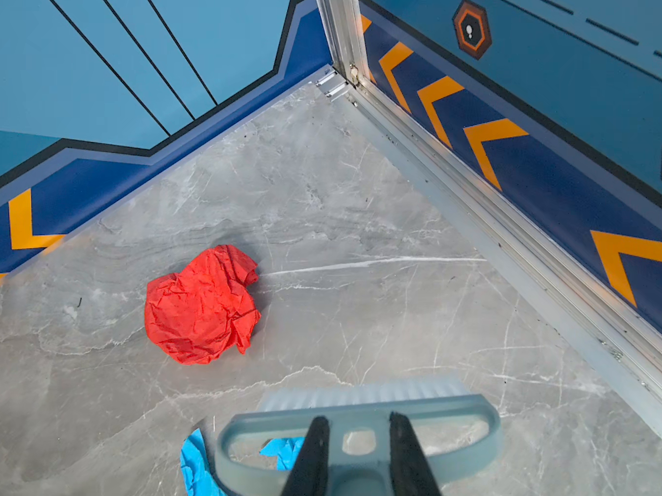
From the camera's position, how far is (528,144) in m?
0.29

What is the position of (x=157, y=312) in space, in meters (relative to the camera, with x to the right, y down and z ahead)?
(-0.161, 0.057, 0.329)

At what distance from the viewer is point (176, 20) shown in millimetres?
378

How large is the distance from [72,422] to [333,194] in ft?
1.06

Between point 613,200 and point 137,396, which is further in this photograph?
point 137,396

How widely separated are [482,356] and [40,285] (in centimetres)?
49.0

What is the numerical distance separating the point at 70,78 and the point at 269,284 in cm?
29.0

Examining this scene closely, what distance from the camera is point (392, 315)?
0.30 m

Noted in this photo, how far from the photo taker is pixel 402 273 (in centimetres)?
31.1

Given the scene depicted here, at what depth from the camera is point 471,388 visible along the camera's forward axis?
25.6cm

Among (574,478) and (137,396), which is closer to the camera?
(574,478)

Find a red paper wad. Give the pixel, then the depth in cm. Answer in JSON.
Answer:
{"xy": [202, 306], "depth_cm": 33.4}

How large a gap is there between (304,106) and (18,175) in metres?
0.33

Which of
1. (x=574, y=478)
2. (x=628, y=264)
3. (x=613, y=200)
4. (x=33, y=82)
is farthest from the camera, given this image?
(x=33, y=82)

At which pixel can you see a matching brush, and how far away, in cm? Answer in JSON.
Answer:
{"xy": [359, 407], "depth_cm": 9.7}

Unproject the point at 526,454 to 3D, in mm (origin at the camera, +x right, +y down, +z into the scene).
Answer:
(143, 140, 230)

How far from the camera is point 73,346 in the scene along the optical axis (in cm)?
37.2

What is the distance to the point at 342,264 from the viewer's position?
1.089 feet

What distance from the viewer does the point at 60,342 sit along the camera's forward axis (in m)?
0.38
